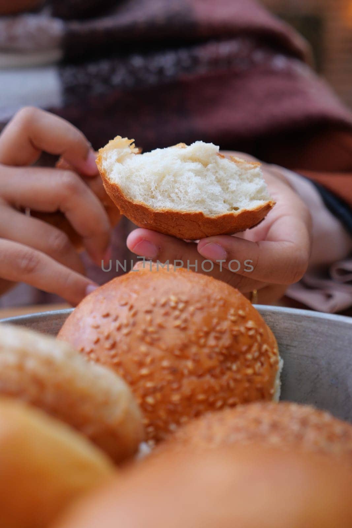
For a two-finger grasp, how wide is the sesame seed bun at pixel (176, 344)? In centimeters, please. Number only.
9.5
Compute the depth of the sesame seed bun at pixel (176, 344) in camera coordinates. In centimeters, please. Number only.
32.0
